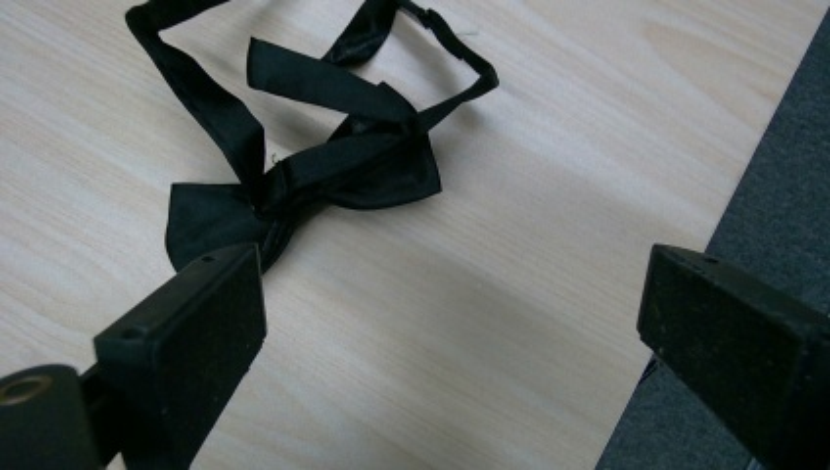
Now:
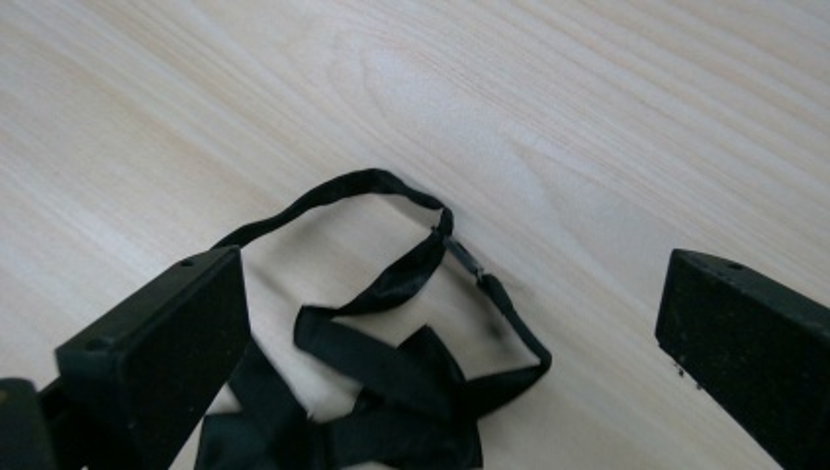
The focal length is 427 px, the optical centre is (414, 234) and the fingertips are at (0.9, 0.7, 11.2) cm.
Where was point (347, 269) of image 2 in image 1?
[301, 46]
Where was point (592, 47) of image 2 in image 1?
out of view
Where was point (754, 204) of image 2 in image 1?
out of view
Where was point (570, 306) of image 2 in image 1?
[518, 59]
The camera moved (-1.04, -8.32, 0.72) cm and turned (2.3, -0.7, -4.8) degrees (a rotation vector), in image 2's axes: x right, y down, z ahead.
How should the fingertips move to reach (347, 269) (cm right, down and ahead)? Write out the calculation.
Match in image 1: (301, 46)
Lens distortion: small
Corrected for the turn = (301, 46) rotated by (-2.3, 0.7, 4.8) degrees = (323, 58)
Disparity in y = 58 - 269 = -211 px
Pixels from centre = 58 - 234 = -176 px
Depth = (focal length * move down - pixels from centre * move ahead) / disparity = (427 * (-8.32) - (-176) * 0.72) / (-211) = (-3552.64 - (-126.72)) / (-211) = -3425.92 / (-211) = 16.2 cm
Right of the camera = (x - centre x) * depth / focal length = (347 - 414) * 16.2 / 427 = -2.5 cm
Down from the camera = (y - centre y) * depth / focal length = (269 - 234) * 16.2 / 427 = 1.3 cm
Offset = (right, down, depth) - fingertips = (-2.5, 1.3, 16.2) - (0.9, 0.7, 11.2) = (-3.4, 0.6, 5.0) cm
Would the fingertips close on that exact spot? no
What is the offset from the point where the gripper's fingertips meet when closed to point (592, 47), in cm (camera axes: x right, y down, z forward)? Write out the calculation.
Match in image 1: out of view, so can't triangulate
Depth ~ 16.9 cm
Right of the camera = (x - centre x) * depth / focal length = (592 - 414) * 16.9 / 427 = 7.0 cm
Down from the camera = (y - centre y) * depth / focal length = (47 - 234) * 16.9 / 427 = -7.4 cm
Offset = (right, down, depth) - fingertips = (7.0, -7.4, 16.9) - (0.9, 0.7, 11.2) = (6.1, -8.1, 5.7) cm
Would the fingertips close on that exact spot? no
